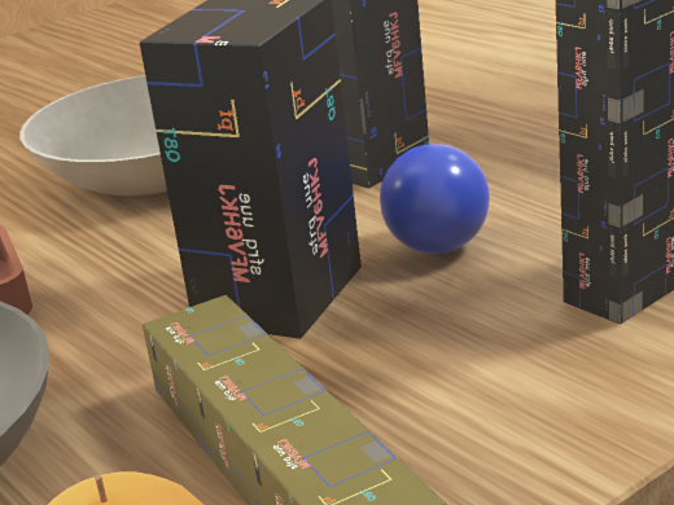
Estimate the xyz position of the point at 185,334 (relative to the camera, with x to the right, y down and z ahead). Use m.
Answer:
(-0.072, 0.039, 0.595)

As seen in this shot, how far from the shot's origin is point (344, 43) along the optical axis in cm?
78.1

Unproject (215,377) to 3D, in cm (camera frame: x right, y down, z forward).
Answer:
(-5.4, 5.6, 55.8)

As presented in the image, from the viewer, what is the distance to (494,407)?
1.919 ft

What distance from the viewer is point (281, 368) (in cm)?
55.9

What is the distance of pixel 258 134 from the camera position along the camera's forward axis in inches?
23.96

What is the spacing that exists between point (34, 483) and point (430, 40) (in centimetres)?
62.7

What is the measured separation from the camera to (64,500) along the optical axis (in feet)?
1.444

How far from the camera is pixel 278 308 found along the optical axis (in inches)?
25.79

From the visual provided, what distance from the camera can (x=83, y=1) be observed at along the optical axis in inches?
50.70

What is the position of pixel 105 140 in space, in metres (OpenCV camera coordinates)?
(-0.170, -0.083, 0.919)

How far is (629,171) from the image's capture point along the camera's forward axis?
1.979 ft

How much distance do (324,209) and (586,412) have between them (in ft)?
0.596

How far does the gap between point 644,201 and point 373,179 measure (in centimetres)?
24.0

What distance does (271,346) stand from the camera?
0.577 m
